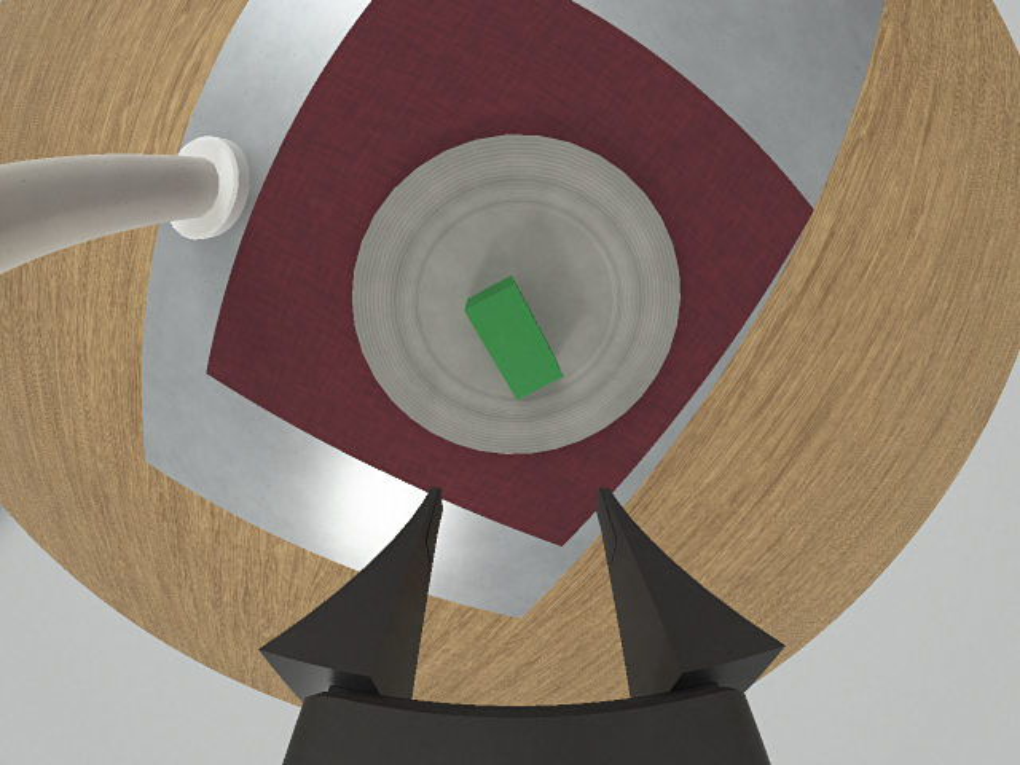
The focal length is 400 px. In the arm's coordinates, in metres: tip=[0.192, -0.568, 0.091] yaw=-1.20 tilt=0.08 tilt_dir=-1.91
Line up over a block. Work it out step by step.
Block: pixel (512, 337)
Spot straight below the gripper: (505, 362)
Offset right in the picture ≈ 0.005 m
Offset up in the picture ≈ 0.018 m
Picture right, in the arm's axes = (cos(yaw), sin(yaw)) = (cos(-1.20), sin(-1.20)) = (0.362, -0.932)
Picture up, in the arm's axes = (-sin(yaw), cos(yaw)) = (0.932, 0.362)
Move = offset right · picture right + offset up · picture up = 0.005 · (0.362, -0.932) + 0.018 · (0.932, 0.362) = (0.019, 0.002) m
Target = tip + move = (0.192, -0.568) + (0.019, 0.002) = (0.211, -0.566) m
Distance to move = √(0.019² + 0.002²) = 0.019 m
Lined up before moving (within 0.02 m)? 0.019 < 0.02, so yes
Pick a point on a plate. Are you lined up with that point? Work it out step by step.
Plate: pixel (561, 266)
Spot straight below the gripper: (505, 362)
Offset right in the picture ≈ 0.044 m
Offset up in the picture ≈ 0.064 m
Picture right, in the arm's axes = (cos(yaw), sin(yaw)) = (cos(-1.20), sin(-1.20)) = (0.362, -0.932)
Picture up, in the arm's axes = (-sin(yaw), cos(yaw)) = (0.932, 0.362)
Move = offset right · picture right + offset up · picture up = 0.044 · (0.362, -0.932) + 0.064 · (0.932, 0.362) = (0.076, -0.018) m
Target = tip + move = (0.192, -0.568) + (0.076, -0.018) = (0.268, -0.586) m
Distance to move = √(0.076² + (-0.018)²) = 0.078 m
Lined up (within 0.02 m)? 0.078 ≥ 0.02, so no
